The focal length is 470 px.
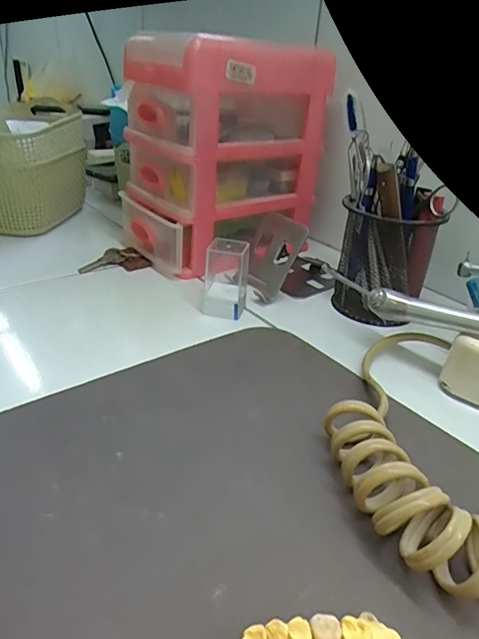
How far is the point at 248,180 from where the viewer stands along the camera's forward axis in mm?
503

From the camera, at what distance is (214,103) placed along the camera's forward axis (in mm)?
407

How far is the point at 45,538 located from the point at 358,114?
0.37 m

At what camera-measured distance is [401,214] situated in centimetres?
37.4

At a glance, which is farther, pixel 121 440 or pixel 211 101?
pixel 211 101

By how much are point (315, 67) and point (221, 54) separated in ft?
0.36

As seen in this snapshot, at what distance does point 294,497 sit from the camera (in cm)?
25.6

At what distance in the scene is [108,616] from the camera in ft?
0.65

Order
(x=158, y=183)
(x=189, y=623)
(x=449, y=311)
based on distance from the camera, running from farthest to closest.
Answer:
1. (x=158, y=183)
2. (x=449, y=311)
3. (x=189, y=623)

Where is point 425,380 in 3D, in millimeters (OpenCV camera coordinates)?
(147, 48, 376)

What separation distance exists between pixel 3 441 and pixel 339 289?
30.3cm

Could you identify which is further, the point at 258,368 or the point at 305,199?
the point at 305,199

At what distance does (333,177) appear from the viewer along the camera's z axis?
53.6 cm

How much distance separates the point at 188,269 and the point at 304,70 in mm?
216

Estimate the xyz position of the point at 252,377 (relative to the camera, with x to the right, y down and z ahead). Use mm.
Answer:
(9, 42, 340)

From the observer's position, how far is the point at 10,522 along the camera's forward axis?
0.757ft

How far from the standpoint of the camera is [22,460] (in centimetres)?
26.2

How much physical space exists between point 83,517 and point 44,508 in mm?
20

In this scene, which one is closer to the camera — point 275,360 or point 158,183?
point 275,360

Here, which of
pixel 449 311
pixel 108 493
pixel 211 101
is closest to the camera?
pixel 108 493

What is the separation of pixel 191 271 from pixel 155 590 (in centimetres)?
31.2

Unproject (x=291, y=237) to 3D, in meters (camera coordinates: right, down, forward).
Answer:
(0.049, -0.078, 0.451)

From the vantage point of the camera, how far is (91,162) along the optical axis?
78.3 cm
